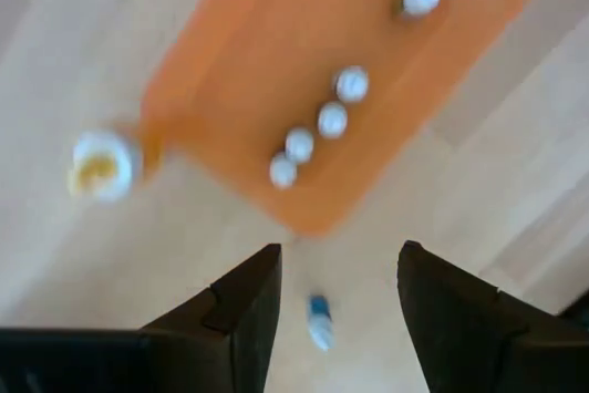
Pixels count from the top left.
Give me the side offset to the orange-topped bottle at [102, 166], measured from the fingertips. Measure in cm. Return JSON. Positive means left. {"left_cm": 9.6}
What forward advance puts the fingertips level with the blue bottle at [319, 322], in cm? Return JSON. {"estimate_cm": 13.1}
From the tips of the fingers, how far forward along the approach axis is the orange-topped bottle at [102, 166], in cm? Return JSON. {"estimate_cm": 5.7}
